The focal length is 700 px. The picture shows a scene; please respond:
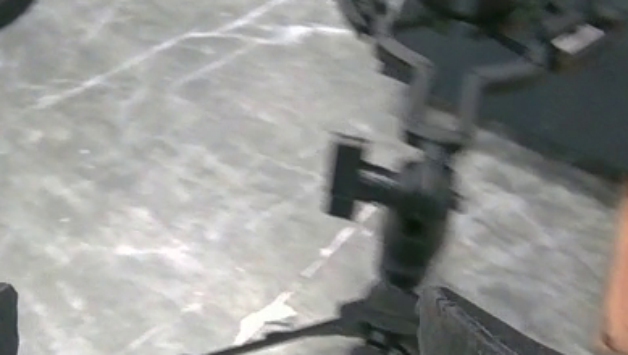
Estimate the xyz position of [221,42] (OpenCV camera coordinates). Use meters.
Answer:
(-0.059, -0.084, 0.442)

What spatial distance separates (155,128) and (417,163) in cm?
25.9

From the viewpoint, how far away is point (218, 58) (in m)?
0.437

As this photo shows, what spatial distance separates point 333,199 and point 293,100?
0.758 feet

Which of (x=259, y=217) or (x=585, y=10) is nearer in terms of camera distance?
(x=585, y=10)

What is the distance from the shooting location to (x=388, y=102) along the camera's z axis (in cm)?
42.1

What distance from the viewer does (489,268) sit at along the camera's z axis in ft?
1.243

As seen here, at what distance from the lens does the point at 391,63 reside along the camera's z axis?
20.8cm

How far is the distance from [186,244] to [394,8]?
0.218 metres

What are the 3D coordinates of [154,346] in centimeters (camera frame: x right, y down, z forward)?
(-8.6, 9.0, 36.4)

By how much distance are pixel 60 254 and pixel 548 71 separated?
28.9 centimetres

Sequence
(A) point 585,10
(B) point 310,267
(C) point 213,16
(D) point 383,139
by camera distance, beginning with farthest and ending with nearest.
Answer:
(C) point 213,16, (D) point 383,139, (B) point 310,267, (A) point 585,10

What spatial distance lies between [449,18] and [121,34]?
0.285 metres

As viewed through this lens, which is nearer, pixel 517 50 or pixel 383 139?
pixel 517 50

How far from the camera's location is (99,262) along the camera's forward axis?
0.384 m

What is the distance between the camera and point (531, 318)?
367 mm

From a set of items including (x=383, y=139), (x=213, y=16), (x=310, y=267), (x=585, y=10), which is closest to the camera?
(x=585, y=10)

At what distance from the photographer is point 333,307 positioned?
371 millimetres

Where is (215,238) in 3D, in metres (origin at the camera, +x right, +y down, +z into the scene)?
(-0.056, 0.034, 0.388)

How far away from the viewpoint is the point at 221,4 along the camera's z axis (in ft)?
1.490

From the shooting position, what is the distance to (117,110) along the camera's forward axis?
16.69 inches

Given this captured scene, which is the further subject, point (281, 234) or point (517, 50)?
point (281, 234)

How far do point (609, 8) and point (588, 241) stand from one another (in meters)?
0.207
